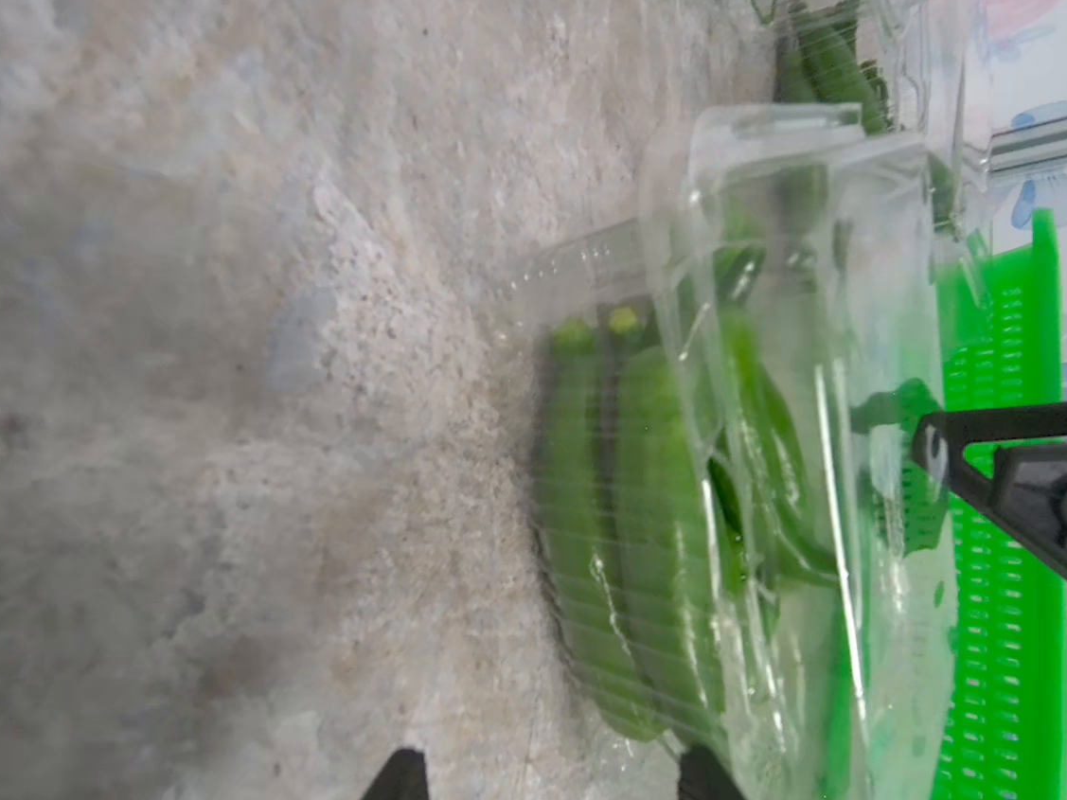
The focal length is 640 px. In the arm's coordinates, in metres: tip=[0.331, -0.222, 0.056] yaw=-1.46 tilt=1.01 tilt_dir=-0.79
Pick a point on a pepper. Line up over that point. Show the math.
Pepper: pixel (572, 524)
Spot straight below the gripper: (386, 705)
Gap right in the picture: about 0.037 m
Gap up in the picture: about 0.030 m
Picture right, in the arm's axes = (cos(yaw), sin(yaw)) = (cos(-1.46), sin(-1.46)) = (0.111, -0.994)
Picture up, in the arm's axes = (-sin(yaw), cos(yaw)) = (0.994, 0.111)
Move = gap right * picture right + gap up * picture up = 0.037 * (0.111, -0.994) + 0.030 * (0.994, 0.111) = (0.034, -0.033) m
Target = tip + move = (0.331, -0.222) + (0.034, -0.033) = (0.365, -0.255) m
Distance to move = sqrt(0.034^2 + (-0.033)^2) = 0.047 m
Lined up already (within 0.02 m)? 0.047 >= 0.02, so no
